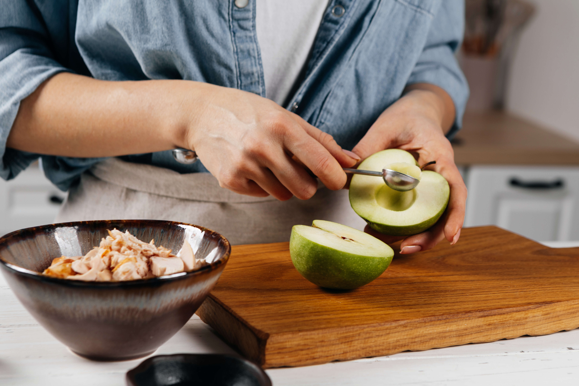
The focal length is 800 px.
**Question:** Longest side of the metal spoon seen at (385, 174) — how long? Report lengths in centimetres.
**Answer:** Roughly 19.2 centimetres at its longest.

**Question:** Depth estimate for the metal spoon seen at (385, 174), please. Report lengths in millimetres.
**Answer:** 622 millimetres, roughly.

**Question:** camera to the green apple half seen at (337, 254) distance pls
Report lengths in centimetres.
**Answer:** Estimated at 56.0 centimetres.

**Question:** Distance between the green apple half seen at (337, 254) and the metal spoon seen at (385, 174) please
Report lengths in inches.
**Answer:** Around 3.7 inches.

